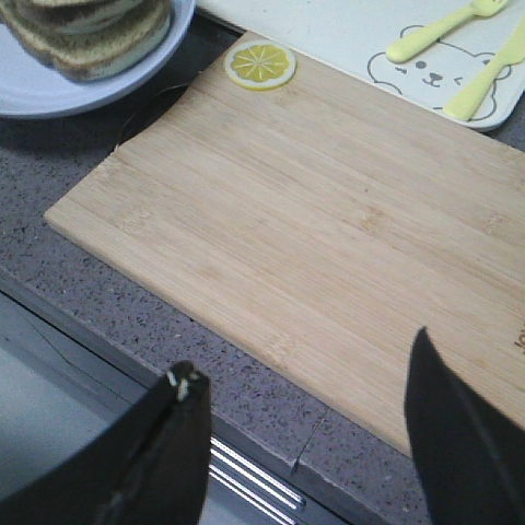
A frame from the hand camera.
The lemon slice located at (261,65) lies ahead of the gripper tips, along the gripper axis, by 370 mm.
Centering the claw on the lemon slice located at (261,65) means moving it 32 mm to the left and 57 mm up.
